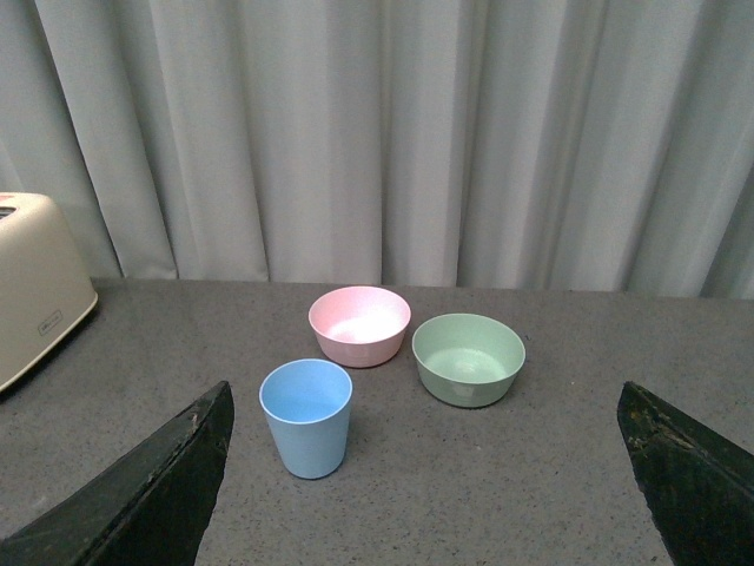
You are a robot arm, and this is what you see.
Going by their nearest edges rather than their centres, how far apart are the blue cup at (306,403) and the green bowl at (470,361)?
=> ~8.8 centimetres
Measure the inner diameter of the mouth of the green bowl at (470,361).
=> ~11.1 centimetres
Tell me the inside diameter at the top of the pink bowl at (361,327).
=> ~11.3 centimetres
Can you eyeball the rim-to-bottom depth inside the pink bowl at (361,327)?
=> ~4.5 centimetres
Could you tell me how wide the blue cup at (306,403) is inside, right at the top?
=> ~7.2 centimetres
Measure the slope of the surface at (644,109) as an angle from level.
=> ~87°
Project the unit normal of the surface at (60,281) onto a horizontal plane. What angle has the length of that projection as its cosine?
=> ~0°
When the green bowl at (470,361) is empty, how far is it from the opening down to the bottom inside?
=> ~4.3 centimetres
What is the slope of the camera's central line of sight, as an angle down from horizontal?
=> ~30°
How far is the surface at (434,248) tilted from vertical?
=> ~3°
